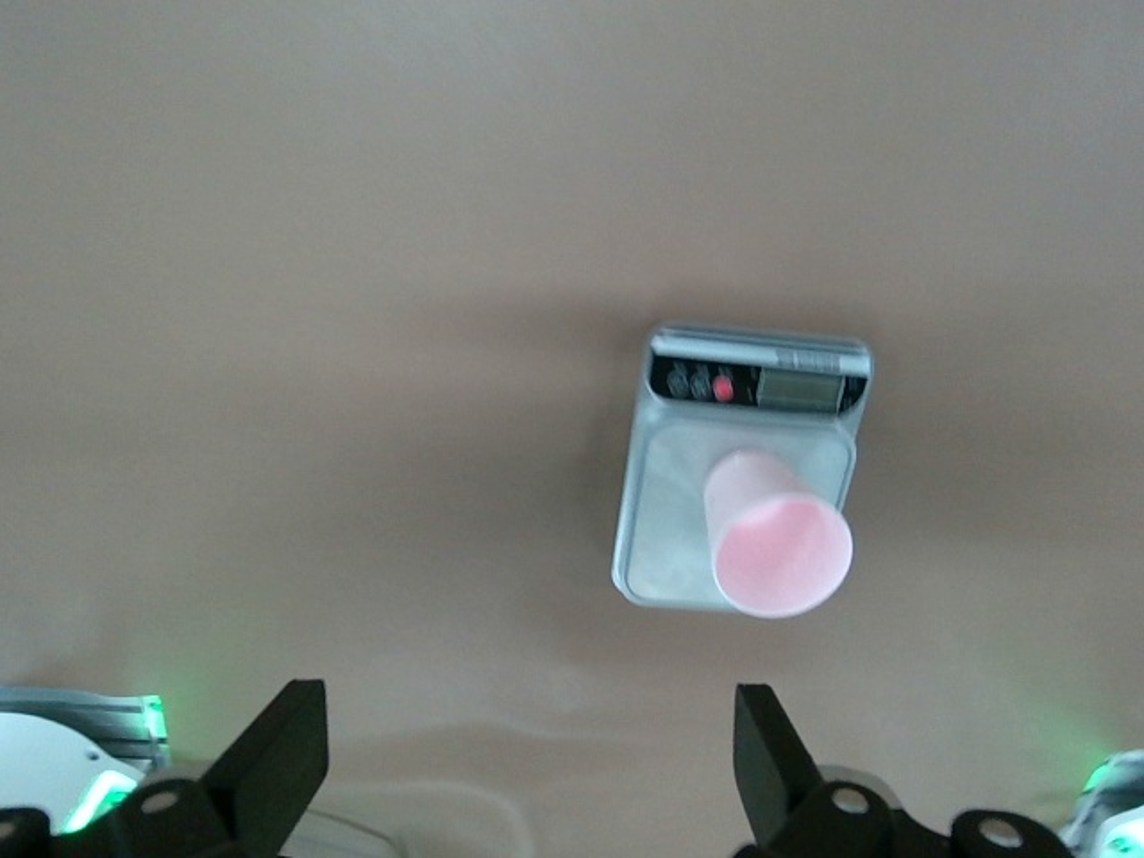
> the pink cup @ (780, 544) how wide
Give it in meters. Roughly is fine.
0.10
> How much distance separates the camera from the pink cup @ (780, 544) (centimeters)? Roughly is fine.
38
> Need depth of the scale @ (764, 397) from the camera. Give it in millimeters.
443
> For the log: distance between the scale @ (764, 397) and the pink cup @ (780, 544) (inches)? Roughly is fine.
4
